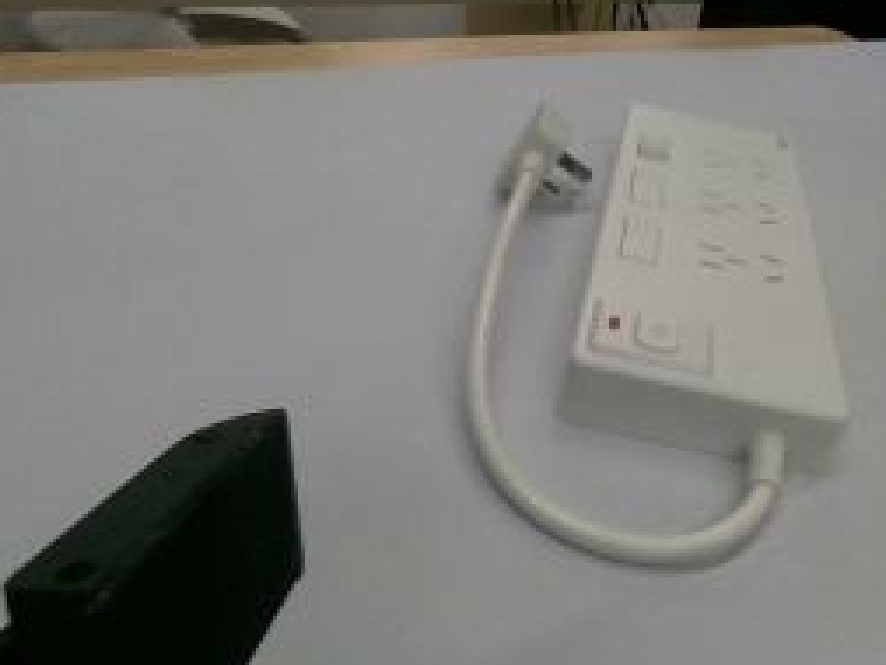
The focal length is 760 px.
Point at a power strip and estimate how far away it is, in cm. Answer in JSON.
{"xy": [705, 351], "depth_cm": 23.5}
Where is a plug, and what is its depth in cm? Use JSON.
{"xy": [541, 141], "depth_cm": 31.6}
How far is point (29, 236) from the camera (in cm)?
27.0
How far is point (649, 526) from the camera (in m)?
0.21
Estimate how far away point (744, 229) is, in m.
0.30
